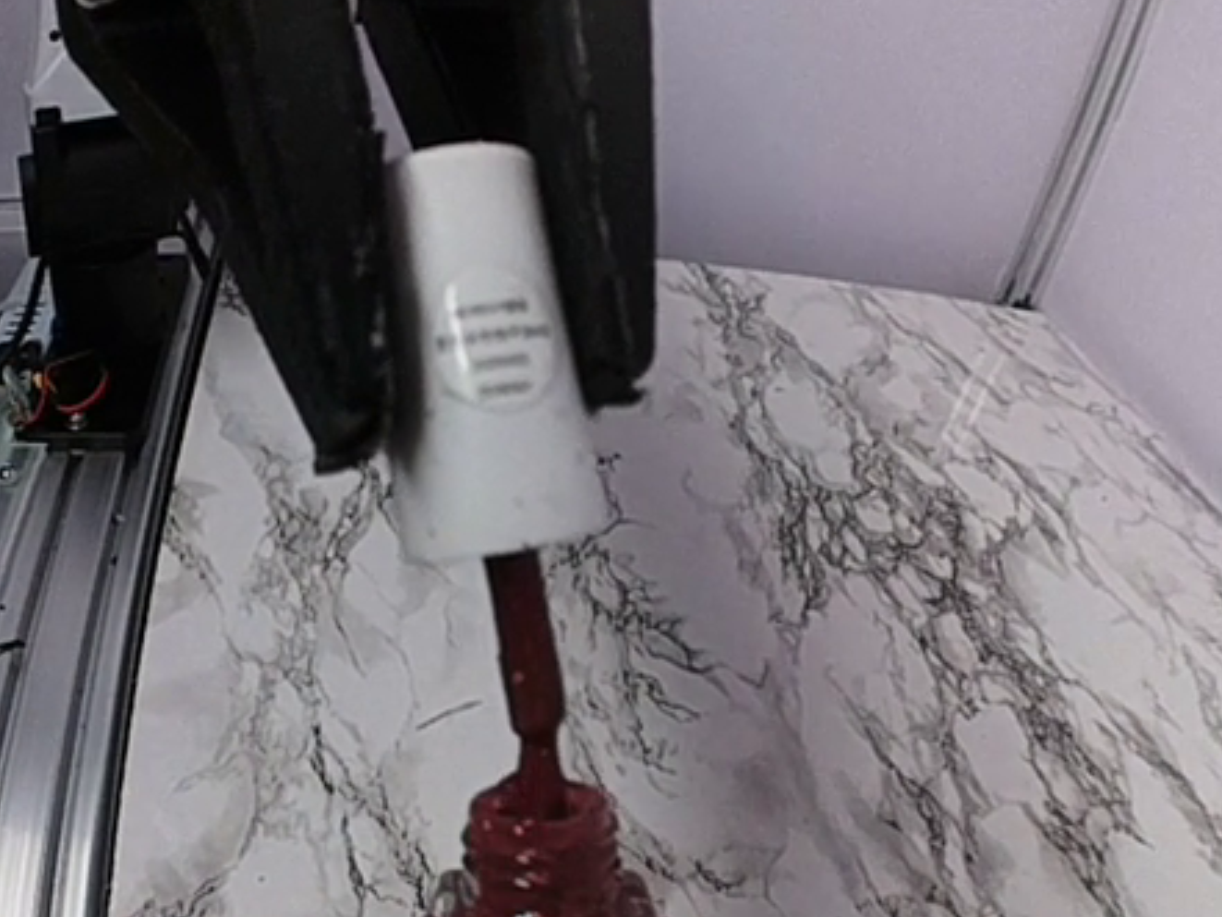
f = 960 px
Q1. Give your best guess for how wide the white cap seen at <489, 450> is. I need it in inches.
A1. Roughly 0.5 in.

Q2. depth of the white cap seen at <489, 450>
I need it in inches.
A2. Roughly 2.6 in.

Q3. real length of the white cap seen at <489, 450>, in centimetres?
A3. Roughly 2.9 cm.

